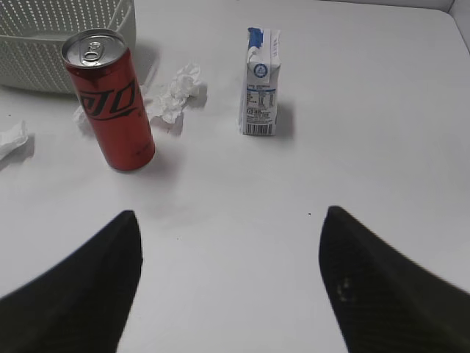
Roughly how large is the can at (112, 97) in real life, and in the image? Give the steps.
Real size ~ 14.3 cm
Endpoints: (86, 30), (140, 166)
Size in pixels = sqrt((140 - 86)**2 + (166 - 30)**2) = 146 px
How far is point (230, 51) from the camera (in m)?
0.534
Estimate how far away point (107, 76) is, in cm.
29.9
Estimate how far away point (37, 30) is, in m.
0.551
